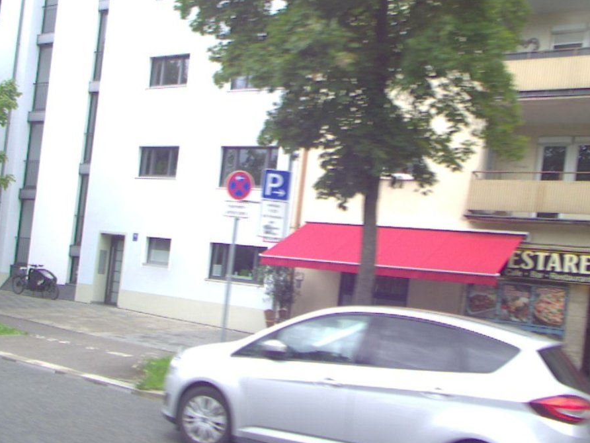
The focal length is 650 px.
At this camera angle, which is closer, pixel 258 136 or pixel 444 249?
pixel 258 136

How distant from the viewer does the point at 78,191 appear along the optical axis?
78.6 feet

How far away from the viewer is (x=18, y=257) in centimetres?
2548

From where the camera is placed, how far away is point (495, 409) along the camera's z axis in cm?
495

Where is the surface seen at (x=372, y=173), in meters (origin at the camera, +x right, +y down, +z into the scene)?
(0.97, -0.57, 8.26)

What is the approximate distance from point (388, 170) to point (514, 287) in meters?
8.73

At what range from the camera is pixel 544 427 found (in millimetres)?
4795

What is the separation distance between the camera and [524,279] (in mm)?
15493

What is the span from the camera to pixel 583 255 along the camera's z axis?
48.0 ft

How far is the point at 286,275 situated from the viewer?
17.7 m

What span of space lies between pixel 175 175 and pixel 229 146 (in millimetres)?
2321

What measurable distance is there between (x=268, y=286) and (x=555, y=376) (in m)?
14.1

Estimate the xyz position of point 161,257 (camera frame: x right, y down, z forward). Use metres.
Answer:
(-4.36, 1.16, 21.33)

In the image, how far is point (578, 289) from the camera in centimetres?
1492

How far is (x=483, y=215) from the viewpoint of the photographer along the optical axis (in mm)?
15463

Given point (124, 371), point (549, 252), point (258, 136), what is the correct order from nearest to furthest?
point (258, 136) < point (124, 371) < point (549, 252)

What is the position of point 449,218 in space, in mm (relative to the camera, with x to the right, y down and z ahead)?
(3847, -49, 16404)

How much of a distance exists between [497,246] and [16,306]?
13268 mm

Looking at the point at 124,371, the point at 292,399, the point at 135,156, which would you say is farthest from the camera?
the point at 135,156

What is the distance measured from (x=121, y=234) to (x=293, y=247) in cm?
826

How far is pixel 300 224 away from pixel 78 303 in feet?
27.4

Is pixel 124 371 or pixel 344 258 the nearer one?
pixel 124 371

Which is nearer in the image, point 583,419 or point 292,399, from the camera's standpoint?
point 583,419
